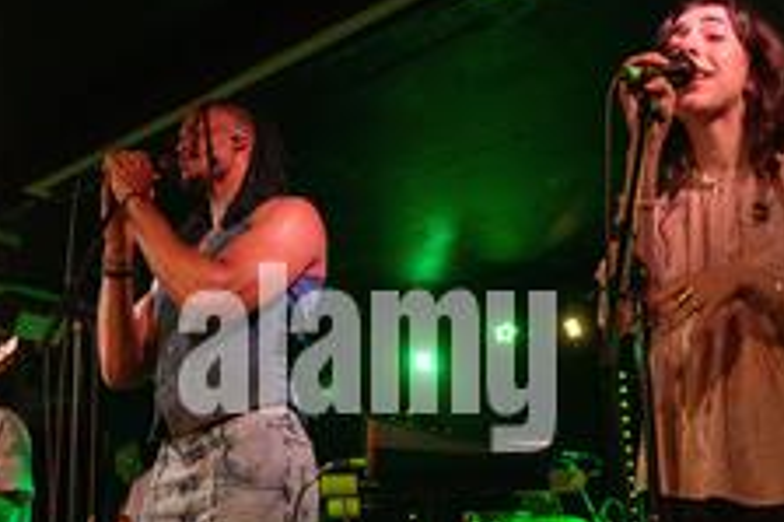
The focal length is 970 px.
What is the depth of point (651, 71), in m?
2.01
